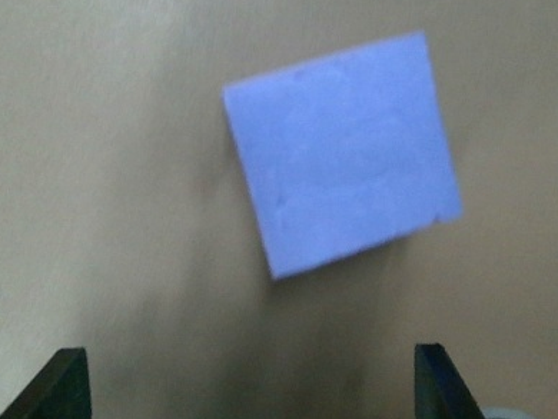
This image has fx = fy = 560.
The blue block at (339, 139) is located 6.9 centimeters from the end effector's fingertips.
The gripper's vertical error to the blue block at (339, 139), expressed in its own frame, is 6.3 centimeters up.
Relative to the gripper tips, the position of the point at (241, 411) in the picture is lower.
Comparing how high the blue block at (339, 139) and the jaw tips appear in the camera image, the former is higher.
